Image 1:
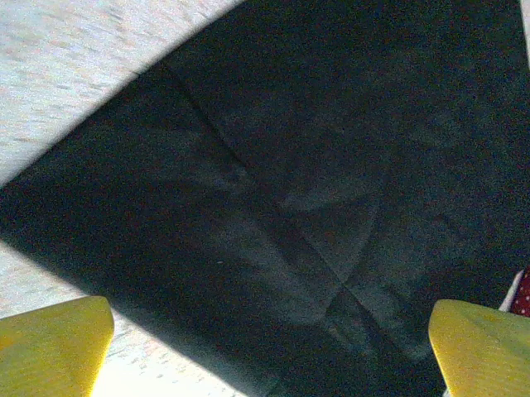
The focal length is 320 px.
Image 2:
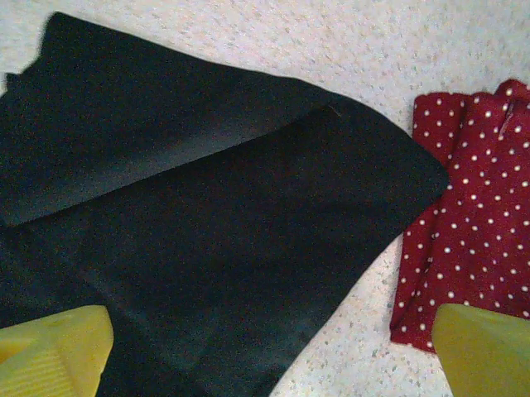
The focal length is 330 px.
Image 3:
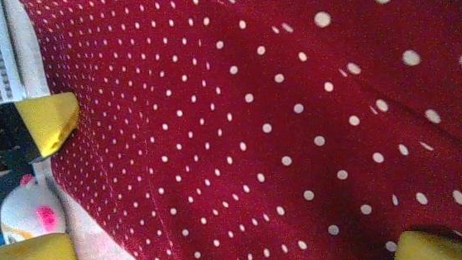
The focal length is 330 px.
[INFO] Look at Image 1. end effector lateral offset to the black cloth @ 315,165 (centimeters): 3.2 to the right
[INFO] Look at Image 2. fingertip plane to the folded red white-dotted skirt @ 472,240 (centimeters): 11.3
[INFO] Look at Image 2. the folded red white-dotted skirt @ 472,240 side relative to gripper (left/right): right
